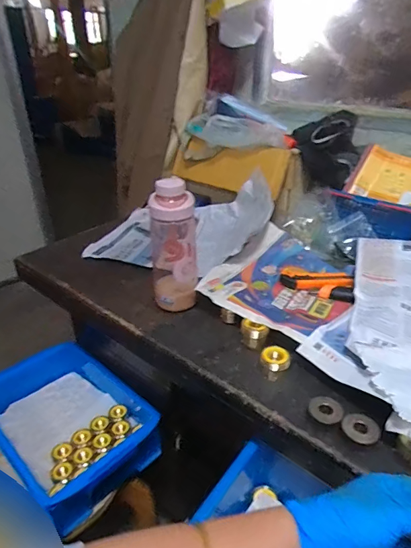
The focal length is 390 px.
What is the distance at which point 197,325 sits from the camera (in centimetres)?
63.0

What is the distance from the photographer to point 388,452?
0.428m

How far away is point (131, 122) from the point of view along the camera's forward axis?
3.470 feet

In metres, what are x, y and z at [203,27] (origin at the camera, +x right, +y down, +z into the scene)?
(-0.006, -0.605, 0.969)

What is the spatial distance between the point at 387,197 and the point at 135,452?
0.710m

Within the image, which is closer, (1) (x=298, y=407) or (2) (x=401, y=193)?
(1) (x=298, y=407)

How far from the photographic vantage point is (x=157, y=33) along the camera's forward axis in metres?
0.978

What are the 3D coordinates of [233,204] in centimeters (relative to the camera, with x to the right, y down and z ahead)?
(6.5, -16.3, 92.3)

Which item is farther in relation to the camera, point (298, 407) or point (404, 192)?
point (404, 192)

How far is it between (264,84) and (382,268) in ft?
2.217

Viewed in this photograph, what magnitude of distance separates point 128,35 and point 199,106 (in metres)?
0.252

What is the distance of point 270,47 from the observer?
1.037 m

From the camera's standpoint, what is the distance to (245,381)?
0.533 metres

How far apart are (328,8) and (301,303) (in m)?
0.846

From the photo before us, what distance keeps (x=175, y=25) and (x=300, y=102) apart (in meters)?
0.378

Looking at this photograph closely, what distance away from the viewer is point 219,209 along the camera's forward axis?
0.942m

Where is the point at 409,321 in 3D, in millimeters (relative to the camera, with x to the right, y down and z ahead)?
(289, 67, 557)

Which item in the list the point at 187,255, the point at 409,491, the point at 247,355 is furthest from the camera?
the point at 187,255

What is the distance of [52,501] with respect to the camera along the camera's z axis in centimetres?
61.6

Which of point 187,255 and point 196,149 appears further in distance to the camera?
point 196,149

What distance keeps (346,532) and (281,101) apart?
1053mm

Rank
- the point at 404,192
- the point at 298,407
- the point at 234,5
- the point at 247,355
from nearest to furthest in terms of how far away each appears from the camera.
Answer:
the point at 298,407 → the point at 247,355 → the point at 404,192 → the point at 234,5

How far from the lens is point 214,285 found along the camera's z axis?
65.9 cm
